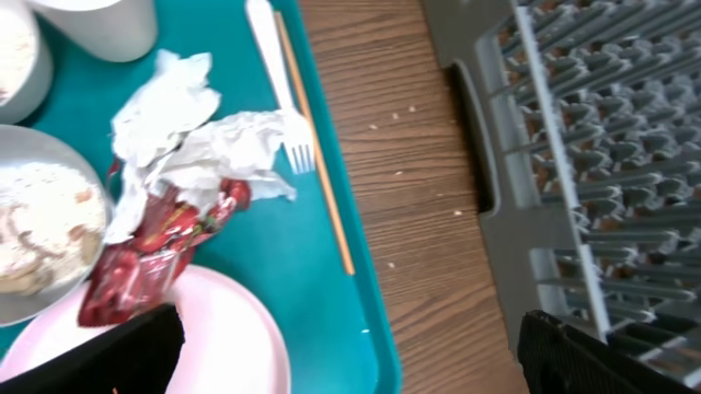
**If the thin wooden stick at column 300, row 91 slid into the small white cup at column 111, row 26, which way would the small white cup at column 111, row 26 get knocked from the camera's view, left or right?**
Left

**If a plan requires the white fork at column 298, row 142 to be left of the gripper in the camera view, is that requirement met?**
Yes

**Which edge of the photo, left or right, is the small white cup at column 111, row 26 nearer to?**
Left

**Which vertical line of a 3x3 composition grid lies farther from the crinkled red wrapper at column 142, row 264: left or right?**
Right

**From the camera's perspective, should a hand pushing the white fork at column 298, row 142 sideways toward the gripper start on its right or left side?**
Left

